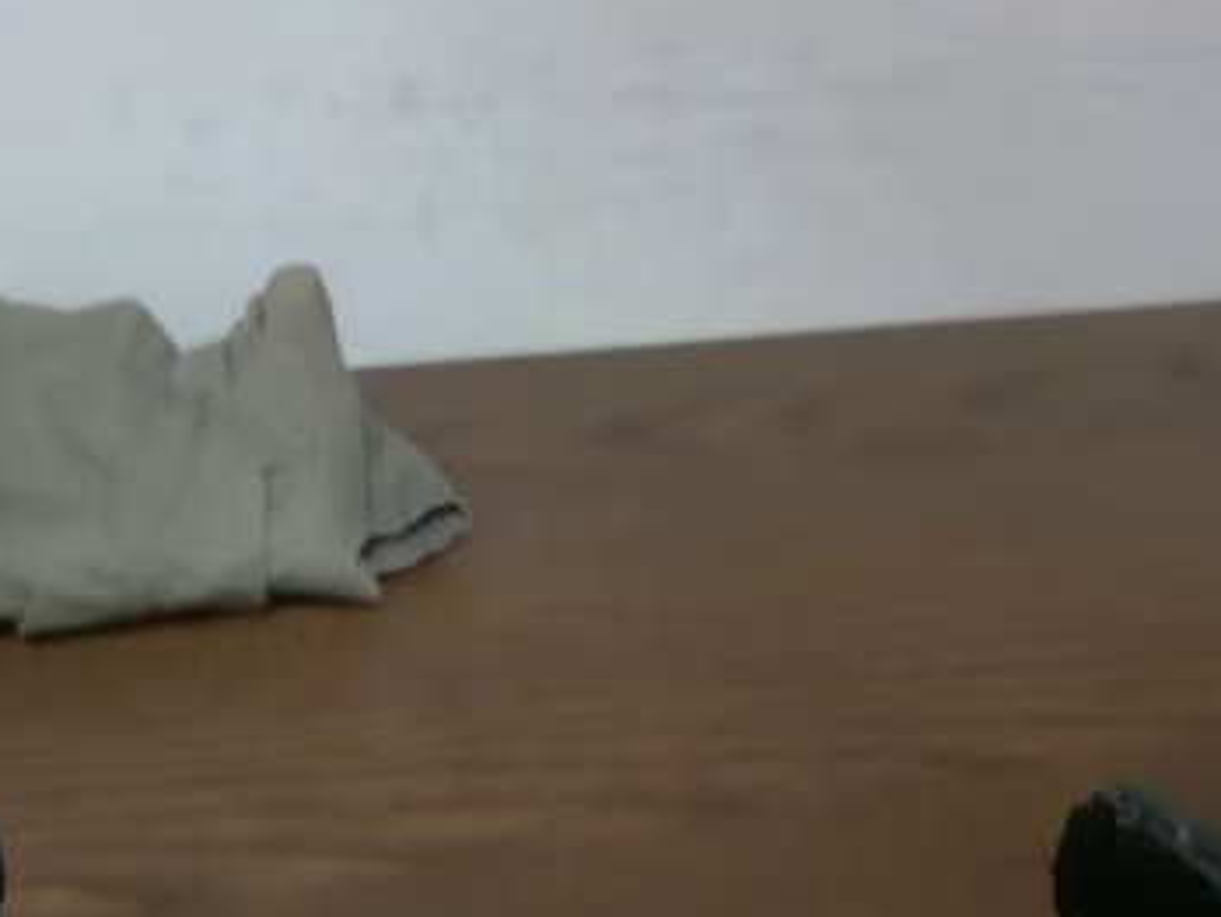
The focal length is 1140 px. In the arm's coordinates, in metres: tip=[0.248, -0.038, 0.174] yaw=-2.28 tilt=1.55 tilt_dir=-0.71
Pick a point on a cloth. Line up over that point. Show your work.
Cloth: at (43, 474)
Going straight down, the gripper lands: below the image
Offset right in the image ~ -0.189 m
Offset up in the image ~ 0.314 m
Image right, in the arm's axes = (cos(yaw), sin(yaw)) = (cos(-2.28), sin(-2.28)) = (-0.651, -0.759)
Image up, in the arm's axes = (-sin(yaw), cos(yaw)) = (0.759, -0.651)
Move = offset right * image right + offset up * image up = -0.189 * (-0.651, -0.759) + 0.314 * (0.759, -0.651) = (0.361, -0.061) m
Target = tip + move = (0.248, -0.038) + (0.361, -0.061) = (0.609, -0.099) m
Length of the move = sqrt(0.361**2 + (-0.061)**2) = 0.366 m
Already lined up (within 0.02 m)? 0.366 >= 0.02, so no
